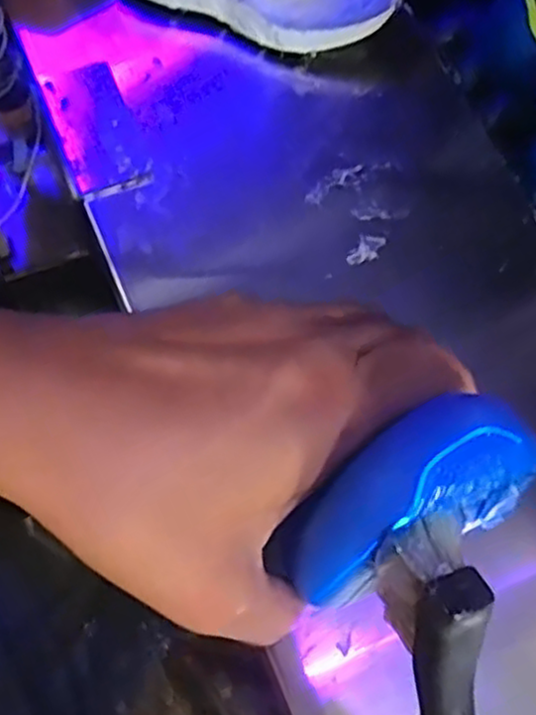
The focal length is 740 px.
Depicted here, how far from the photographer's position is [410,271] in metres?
0.417

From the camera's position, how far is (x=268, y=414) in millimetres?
194

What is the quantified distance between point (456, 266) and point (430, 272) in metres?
0.015

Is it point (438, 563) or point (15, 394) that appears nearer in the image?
point (438, 563)

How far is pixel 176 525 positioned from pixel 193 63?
0.349 metres

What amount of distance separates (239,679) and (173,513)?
2.770ft

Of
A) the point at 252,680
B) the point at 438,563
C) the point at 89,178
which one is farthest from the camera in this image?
the point at 252,680

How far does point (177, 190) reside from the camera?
428 millimetres

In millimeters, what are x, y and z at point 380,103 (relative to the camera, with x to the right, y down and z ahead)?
(70, -156, 466)

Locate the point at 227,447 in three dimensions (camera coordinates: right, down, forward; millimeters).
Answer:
(-11, 24, 192)

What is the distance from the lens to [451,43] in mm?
523

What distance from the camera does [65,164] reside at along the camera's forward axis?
1.400 feet

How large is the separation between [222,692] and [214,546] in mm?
846

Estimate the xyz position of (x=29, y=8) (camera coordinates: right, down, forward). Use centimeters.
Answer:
(-16.6, -24.1, 52.2)

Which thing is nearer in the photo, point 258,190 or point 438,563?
point 438,563

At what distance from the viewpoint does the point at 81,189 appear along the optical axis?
421mm

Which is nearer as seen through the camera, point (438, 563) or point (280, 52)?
point (438, 563)

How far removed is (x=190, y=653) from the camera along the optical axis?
0.960 m

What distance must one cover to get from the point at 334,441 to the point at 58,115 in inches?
12.51

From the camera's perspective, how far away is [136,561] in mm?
195

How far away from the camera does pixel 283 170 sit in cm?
43.4

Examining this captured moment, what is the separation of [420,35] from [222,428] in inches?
16.90

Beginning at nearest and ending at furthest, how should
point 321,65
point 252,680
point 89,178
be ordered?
point 89,178 → point 321,65 → point 252,680
